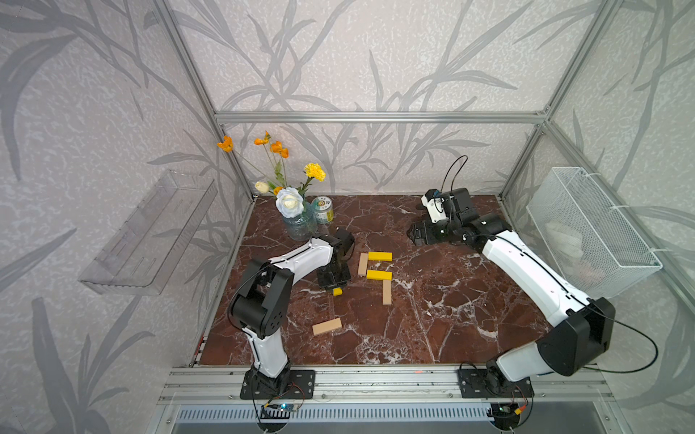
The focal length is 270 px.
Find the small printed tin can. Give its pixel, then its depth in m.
(322, 206), 1.076 m
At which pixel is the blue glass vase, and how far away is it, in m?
(297, 228), 1.086 m
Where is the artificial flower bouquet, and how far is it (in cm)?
(290, 203), 75.6 cm
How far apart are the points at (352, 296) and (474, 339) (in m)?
0.413
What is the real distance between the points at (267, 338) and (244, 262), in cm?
56.9
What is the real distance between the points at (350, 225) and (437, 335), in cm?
52.5
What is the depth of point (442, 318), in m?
0.876
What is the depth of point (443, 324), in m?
0.863
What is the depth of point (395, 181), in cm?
122.6
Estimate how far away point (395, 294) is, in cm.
92.9
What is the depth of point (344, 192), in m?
1.264
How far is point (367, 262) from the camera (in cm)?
100.0
